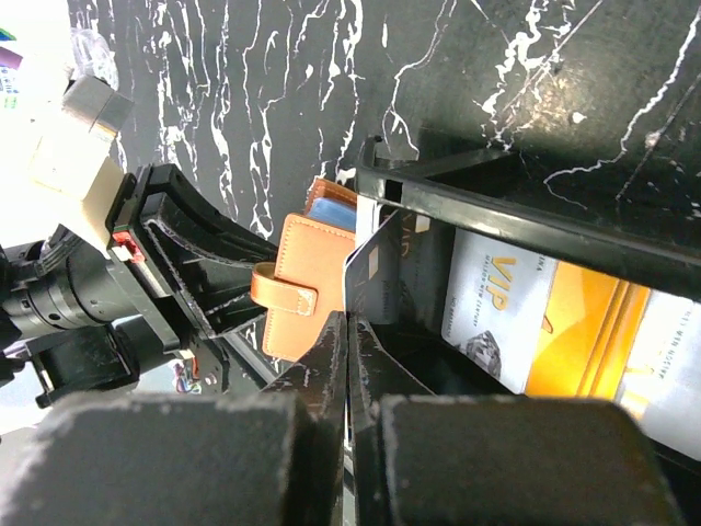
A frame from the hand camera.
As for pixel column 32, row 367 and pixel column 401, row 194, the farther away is pixel column 32, row 367.
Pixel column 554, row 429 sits 33 millimetres from the camera.
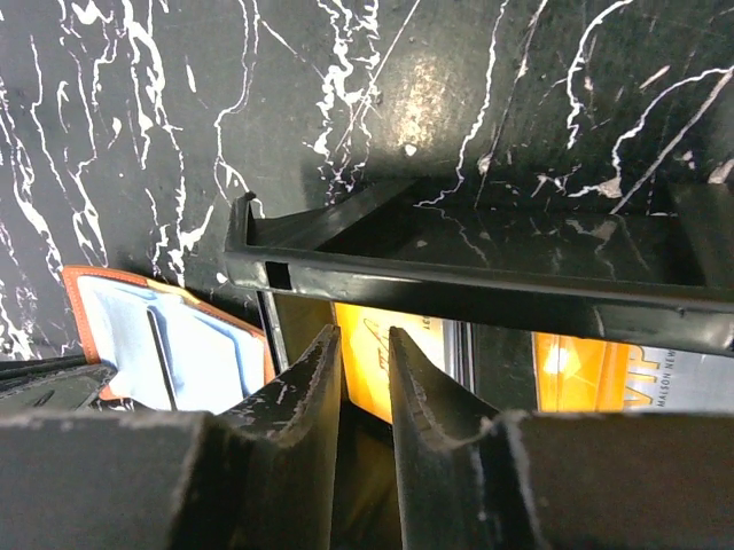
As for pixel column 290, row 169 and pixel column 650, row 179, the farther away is pixel column 290, row 169.
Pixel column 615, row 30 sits 121 millimetres from the camera.
